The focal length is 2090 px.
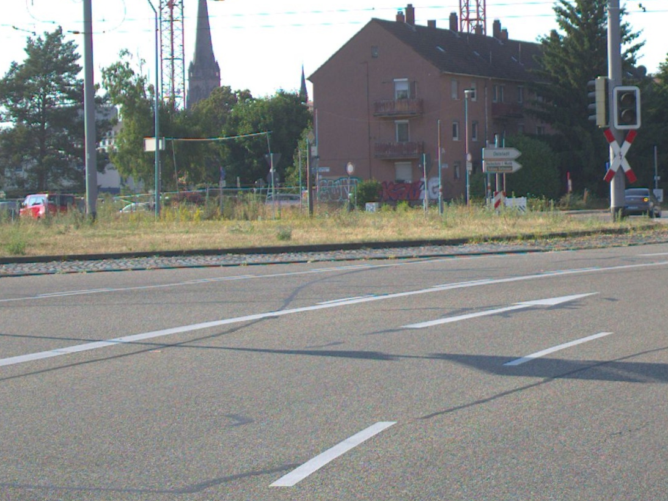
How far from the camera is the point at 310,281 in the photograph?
1064 inches

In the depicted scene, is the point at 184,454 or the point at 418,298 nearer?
the point at 184,454

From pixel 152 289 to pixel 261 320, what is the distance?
4.94 meters

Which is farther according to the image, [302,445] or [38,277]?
[38,277]

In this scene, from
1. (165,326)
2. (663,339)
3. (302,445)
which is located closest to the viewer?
(302,445)

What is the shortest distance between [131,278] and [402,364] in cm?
1222

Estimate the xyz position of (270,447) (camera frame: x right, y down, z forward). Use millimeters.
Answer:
(-355, 1095, 11754)

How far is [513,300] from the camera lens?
2331cm

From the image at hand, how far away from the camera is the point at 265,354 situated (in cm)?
1764

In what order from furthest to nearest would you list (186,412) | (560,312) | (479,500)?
(560,312)
(186,412)
(479,500)

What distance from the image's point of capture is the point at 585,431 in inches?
486

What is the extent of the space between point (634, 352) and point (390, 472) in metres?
7.12

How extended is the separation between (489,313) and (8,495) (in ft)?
39.0

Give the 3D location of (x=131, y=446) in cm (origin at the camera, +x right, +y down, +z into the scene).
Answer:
(-115, 110, 1191)

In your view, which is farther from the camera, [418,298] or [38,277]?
[38,277]

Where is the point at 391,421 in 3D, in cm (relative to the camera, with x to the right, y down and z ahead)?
(36, 105, 1296)

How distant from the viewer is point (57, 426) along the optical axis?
42.4 ft

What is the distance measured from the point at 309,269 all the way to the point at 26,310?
744 cm

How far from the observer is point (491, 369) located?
16202 millimetres

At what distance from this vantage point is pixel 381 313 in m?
21.9

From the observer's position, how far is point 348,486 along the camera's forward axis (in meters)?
10.3

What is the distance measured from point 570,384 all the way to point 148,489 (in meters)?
5.28

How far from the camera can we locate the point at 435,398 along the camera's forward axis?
14211 millimetres
